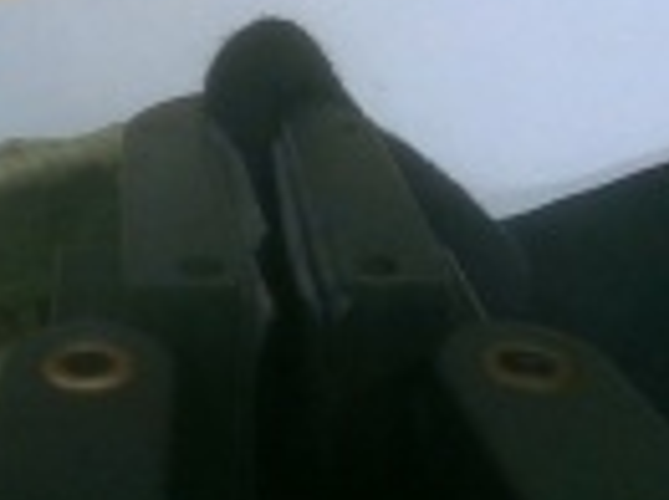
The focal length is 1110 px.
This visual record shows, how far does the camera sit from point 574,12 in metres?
0.350

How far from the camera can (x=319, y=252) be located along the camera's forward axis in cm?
8.6

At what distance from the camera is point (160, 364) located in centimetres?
7.4

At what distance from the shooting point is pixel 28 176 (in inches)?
6.85

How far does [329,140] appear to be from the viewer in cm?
10.6

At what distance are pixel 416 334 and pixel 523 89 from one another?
0.878 ft

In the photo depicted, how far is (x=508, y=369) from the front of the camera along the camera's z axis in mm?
78

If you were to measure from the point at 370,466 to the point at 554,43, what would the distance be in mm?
280

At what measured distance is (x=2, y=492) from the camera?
0.199 ft

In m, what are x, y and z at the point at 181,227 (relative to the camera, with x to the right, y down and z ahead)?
(-0.012, -0.002, 0.088)

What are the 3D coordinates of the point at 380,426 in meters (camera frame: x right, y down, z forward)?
(0.003, 0.012, 0.084)

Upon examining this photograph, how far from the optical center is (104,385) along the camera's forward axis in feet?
0.234

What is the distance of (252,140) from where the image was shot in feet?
0.370

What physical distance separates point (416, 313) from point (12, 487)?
0.032 m

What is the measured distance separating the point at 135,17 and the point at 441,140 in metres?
0.095

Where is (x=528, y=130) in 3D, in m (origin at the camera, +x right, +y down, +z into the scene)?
(0.055, -0.036, 0.338)
